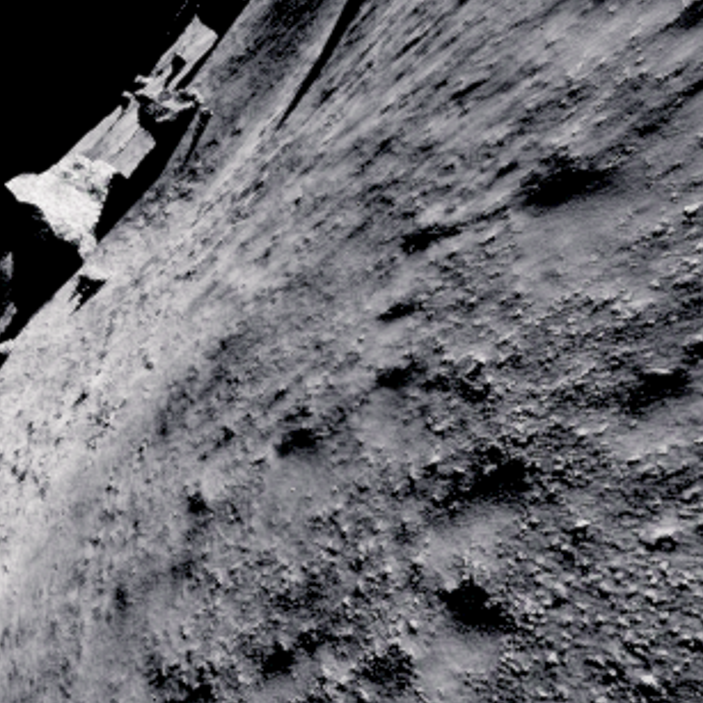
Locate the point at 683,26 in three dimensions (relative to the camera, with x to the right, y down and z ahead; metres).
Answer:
(3.01, -3.07, 7.57)

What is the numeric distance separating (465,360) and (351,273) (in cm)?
390

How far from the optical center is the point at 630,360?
5836 mm

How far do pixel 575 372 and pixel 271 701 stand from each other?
3.95 metres

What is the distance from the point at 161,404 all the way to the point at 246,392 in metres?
4.32

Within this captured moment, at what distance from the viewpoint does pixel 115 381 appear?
20.8 m

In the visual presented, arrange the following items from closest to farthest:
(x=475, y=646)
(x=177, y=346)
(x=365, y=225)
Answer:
(x=475, y=646), (x=365, y=225), (x=177, y=346)

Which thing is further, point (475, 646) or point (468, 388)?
point (468, 388)

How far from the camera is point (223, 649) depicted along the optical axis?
786cm

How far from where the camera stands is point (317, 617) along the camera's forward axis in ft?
22.9

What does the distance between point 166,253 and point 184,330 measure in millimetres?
16616

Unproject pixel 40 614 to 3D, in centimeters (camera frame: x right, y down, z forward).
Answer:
(-585, 495, 1302)

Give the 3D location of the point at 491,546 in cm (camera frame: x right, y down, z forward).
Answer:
(98, 144, 587)

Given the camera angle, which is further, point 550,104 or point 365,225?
point 365,225

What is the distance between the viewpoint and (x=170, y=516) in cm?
1102

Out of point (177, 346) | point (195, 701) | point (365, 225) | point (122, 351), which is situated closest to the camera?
point (195, 701)

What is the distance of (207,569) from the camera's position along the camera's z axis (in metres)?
9.13

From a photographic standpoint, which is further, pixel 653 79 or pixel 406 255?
pixel 406 255

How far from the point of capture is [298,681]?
263 inches

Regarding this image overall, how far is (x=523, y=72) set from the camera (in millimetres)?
9984

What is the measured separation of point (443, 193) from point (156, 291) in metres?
18.6

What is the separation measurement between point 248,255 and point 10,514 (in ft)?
34.7

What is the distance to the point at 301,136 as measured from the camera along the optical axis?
21437mm
